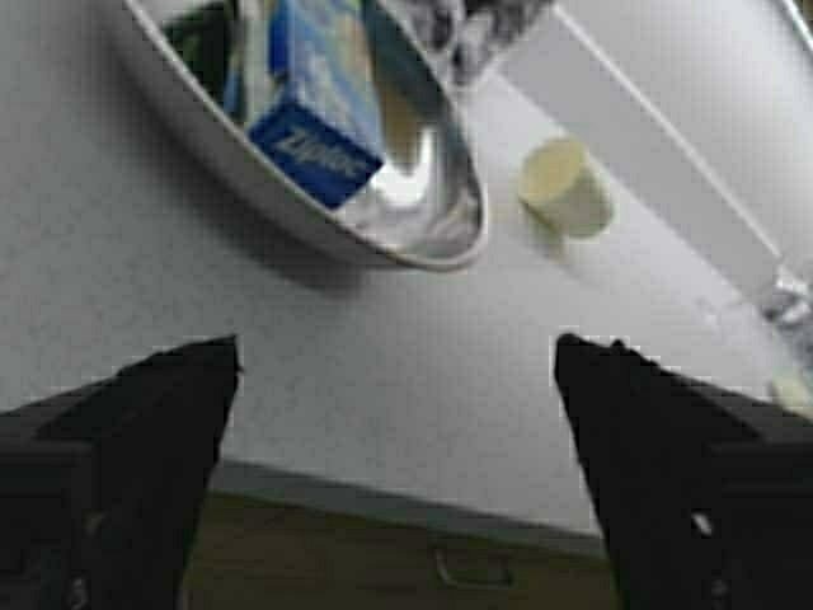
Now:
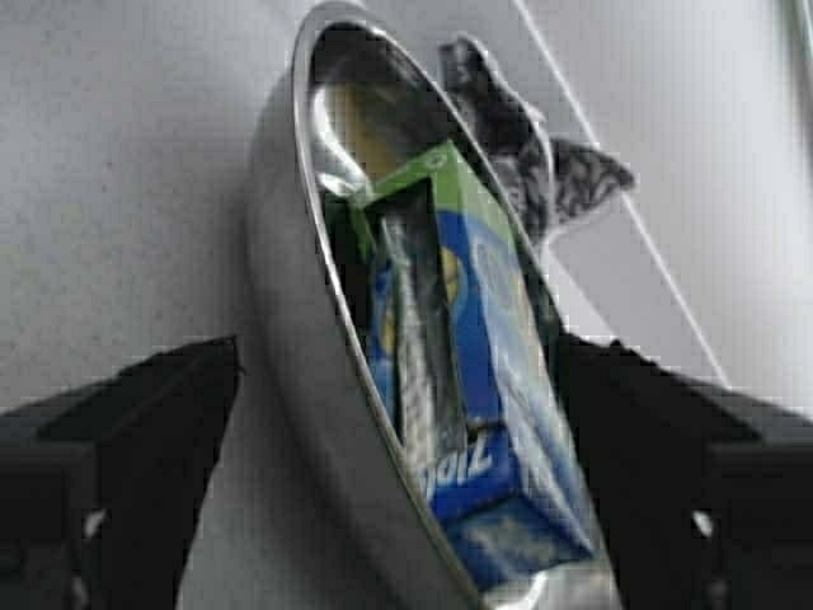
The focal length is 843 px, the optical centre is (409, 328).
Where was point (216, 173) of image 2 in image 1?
out of view
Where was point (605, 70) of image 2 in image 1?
out of view
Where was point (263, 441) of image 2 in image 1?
[111, 102]
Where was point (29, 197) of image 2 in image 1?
out of view
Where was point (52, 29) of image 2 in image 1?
out of view
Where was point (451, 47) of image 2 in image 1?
out of view
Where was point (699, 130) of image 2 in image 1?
out of view
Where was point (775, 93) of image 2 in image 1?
out of view
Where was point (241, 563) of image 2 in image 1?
[86, 150]
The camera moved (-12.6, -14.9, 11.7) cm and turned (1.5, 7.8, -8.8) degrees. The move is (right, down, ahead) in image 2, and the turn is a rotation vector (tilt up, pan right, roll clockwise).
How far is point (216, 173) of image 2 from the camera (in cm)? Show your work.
Same point in image 1: out of view, so can't triangulate
Depth ≈ 28.5 cm
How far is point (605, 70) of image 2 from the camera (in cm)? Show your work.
Same point in image 1: out of view, so can't triangulate
Depth ≈ 68.6 cm
